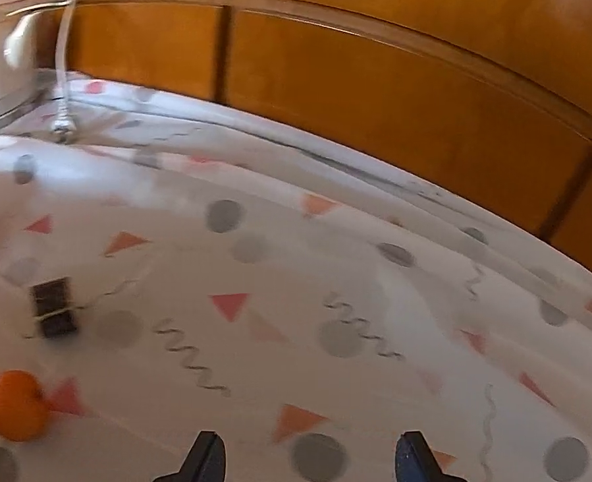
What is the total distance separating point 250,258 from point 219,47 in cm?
26.2

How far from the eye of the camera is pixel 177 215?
1.063 ft

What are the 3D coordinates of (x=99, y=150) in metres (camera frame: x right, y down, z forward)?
(-0.184, -0.094, 0.349)

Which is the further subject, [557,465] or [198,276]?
[198,276]

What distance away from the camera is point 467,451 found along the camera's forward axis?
20.8 cm

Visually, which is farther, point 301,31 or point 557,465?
point 301,31

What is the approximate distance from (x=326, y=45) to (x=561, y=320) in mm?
322

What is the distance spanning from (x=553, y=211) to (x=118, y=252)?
15.53 inches

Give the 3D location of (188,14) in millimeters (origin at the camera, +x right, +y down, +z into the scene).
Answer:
(-120, -264, 401)

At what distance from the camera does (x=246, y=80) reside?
0.423 meters

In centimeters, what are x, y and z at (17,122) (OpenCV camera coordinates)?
(-37.3, -18.5, 44.3)

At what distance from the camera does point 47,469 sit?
6.30 inches

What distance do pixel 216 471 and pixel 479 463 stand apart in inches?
7.37

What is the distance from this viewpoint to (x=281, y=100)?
420 millimetres

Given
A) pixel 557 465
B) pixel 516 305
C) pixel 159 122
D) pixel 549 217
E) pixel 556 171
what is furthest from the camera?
pixel 159 122

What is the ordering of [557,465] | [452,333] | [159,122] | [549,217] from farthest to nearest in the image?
[159,122], [549,217], [452,333], [557,465]

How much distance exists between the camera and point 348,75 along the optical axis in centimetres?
37.5

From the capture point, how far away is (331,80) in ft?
1.263

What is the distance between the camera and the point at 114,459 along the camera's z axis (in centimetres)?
17.5

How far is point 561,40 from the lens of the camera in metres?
0.265

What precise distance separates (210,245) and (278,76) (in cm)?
20.9

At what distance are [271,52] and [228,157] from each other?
0.125 m

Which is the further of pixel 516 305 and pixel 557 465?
pixel 516 305
